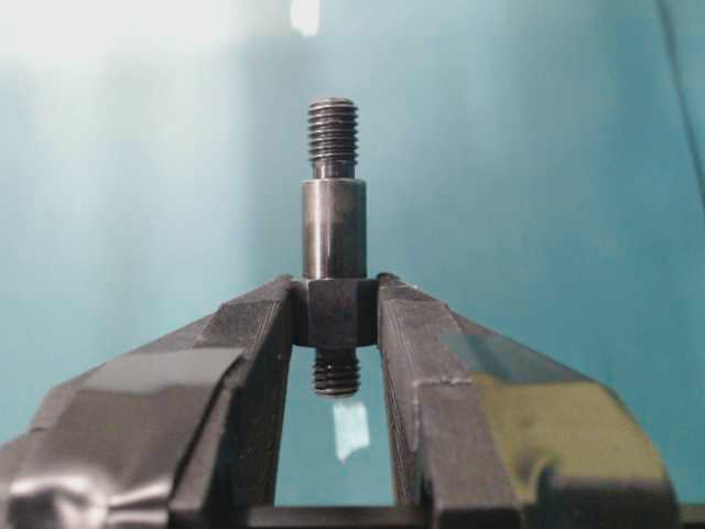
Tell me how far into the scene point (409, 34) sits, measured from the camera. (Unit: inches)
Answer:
around 12.4 inches
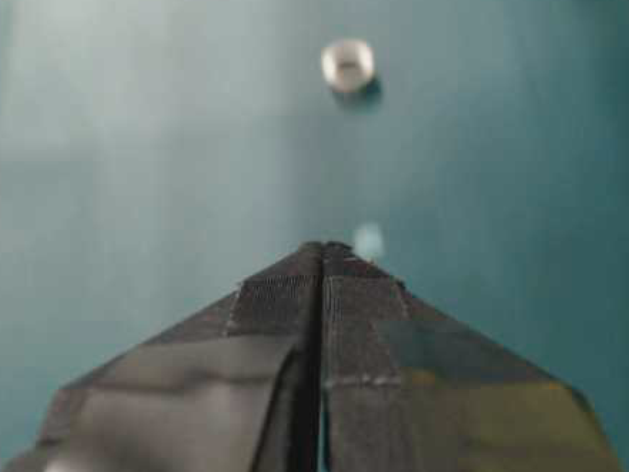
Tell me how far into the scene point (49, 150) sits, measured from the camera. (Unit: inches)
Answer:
around 15.9 inches
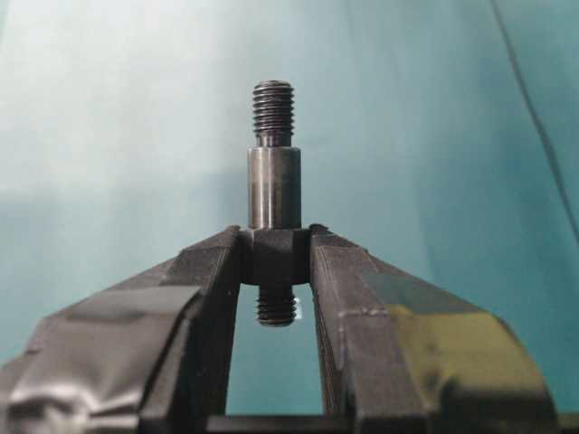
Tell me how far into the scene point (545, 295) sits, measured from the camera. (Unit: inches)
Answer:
around 10.9 inches
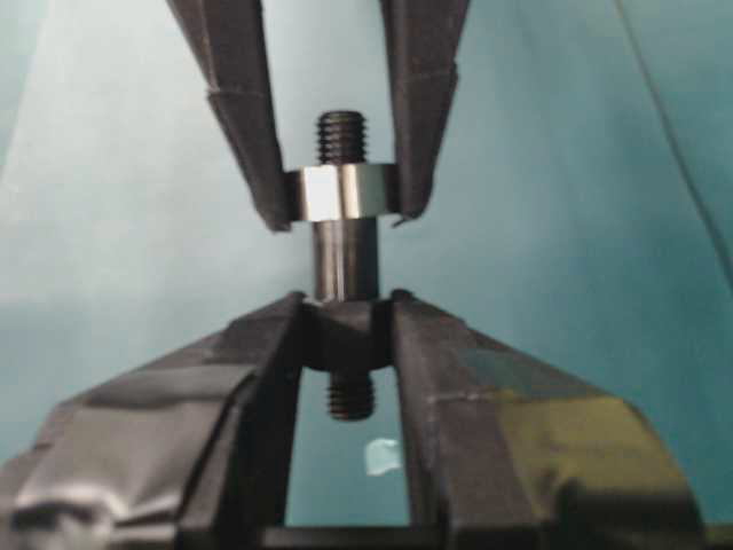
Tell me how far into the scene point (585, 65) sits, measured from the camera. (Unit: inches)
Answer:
around 14.7 inches
